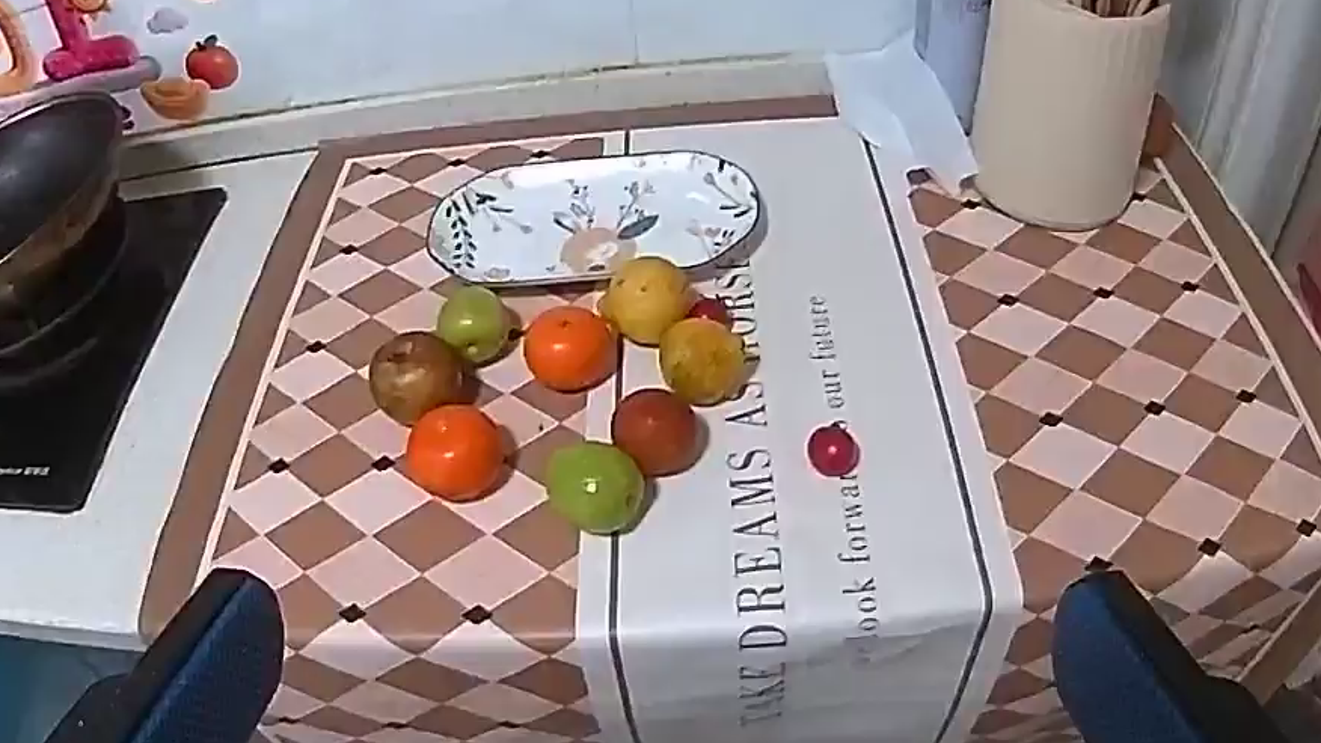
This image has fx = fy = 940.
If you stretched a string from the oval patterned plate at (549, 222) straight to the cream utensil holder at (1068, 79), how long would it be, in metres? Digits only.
0.446
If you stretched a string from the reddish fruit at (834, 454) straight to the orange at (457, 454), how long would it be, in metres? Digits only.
0.245
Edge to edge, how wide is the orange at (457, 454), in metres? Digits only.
0.066
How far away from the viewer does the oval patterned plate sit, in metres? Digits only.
0.802
